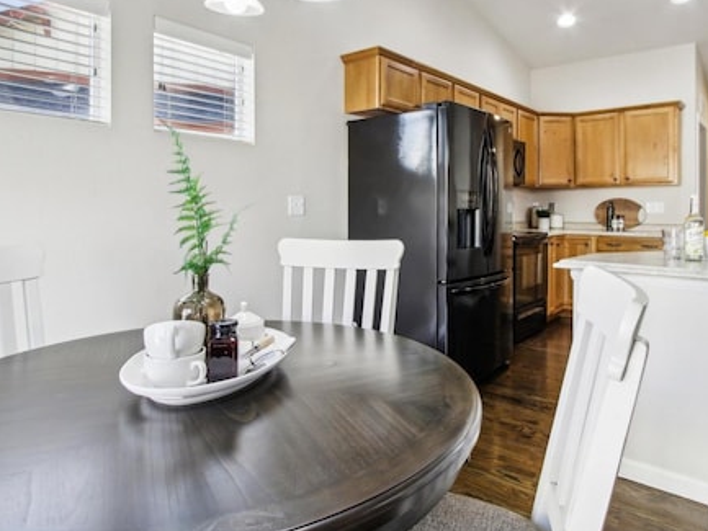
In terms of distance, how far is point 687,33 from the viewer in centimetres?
427

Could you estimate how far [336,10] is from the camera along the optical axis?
2.93 metres

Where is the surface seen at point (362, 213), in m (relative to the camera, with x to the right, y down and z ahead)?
(0.06, -0.35, 3.04)

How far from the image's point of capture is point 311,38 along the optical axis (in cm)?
282

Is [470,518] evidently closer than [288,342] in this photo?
Yes

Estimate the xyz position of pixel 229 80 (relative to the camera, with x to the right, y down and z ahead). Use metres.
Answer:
(-0.66, -1.01, 2.52)

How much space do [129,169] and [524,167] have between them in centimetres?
406

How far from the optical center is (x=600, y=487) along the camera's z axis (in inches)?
24.8

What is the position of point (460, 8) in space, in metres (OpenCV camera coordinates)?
(0.98, -2.36, 4.05)

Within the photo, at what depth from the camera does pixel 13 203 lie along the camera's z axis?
73.2 inches

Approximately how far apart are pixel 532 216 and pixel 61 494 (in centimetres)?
550

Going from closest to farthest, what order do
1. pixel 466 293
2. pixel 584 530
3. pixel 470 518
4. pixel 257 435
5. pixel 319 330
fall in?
pixel 584 530 → pixel 257 435 → pixel 470 518 → pixel 319 330 → pixel 466 293

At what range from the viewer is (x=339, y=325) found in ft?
4.90

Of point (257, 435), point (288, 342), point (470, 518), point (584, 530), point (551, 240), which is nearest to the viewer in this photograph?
point (584, 530)

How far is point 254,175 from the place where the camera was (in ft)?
8.52

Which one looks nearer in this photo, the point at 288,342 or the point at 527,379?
the point at 288,342

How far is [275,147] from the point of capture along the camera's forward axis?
2.69 metres

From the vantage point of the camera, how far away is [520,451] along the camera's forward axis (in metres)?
2.25

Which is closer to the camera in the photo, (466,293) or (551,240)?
(466,293)

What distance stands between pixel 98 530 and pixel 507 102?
4.67m

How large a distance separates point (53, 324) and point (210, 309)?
47.6 inches

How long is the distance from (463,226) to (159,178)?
1.70 m

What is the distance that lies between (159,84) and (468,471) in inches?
89.6
